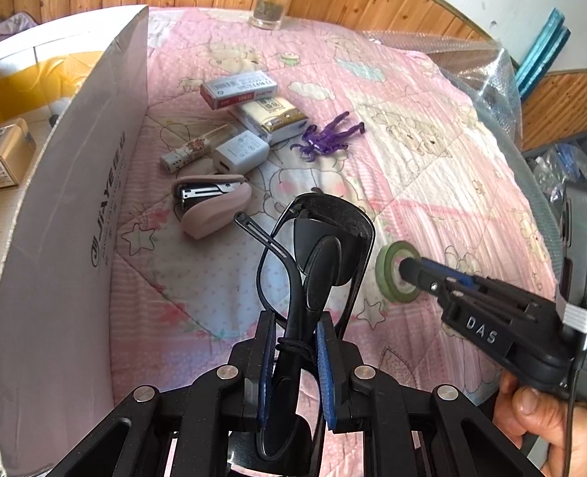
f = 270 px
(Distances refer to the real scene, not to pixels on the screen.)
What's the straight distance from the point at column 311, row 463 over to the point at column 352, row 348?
Looks like 0.05 m.
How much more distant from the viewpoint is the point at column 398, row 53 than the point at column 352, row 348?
That's about 0.50 m.
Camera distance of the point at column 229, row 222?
About 0.20 m.
